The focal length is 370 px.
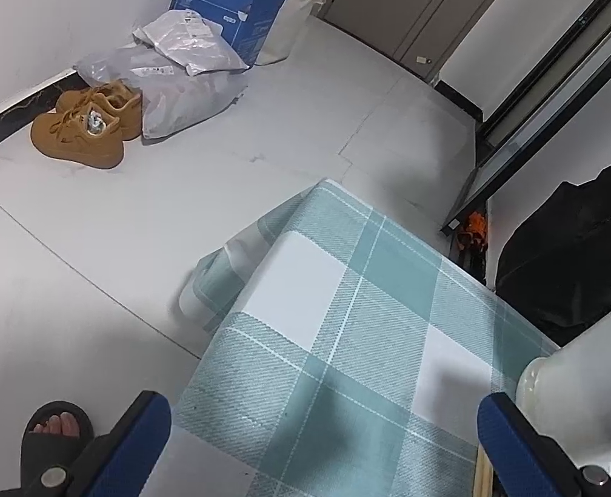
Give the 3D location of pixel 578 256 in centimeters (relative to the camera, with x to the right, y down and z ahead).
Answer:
(38.5, -0.1, 42.8)

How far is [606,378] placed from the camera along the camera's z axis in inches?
6.68

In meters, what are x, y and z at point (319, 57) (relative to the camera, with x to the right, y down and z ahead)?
(0.057, -0.908, 1.607)

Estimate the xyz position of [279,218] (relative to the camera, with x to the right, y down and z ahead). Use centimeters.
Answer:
(-2.4, -2.8, 34.5)

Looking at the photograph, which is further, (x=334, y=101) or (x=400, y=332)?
(x=334, y=101)

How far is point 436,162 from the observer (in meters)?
1.420

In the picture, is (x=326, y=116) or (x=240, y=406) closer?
(x=240, y=406)

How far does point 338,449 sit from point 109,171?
2.537 ft

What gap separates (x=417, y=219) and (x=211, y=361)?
1015 mm

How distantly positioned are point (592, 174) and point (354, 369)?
0.887 m

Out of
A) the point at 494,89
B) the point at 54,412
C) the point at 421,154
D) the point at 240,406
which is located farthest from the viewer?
the point at 494,89

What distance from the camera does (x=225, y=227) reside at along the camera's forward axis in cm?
77.4

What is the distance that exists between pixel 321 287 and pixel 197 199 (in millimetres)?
624

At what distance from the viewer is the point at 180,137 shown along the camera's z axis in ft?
2.906

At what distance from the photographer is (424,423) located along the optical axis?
20.0cm

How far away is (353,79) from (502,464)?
5.719ft

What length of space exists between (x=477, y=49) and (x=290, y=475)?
2403 mm

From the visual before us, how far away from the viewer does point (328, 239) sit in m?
0.258

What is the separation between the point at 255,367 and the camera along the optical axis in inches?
7.03

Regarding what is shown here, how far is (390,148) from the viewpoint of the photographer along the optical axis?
51.49 inches

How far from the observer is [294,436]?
0.542 feet

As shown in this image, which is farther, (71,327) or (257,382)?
(71,327)

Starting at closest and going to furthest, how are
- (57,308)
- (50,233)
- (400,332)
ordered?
(400,332) → (57,308) → (50,233)
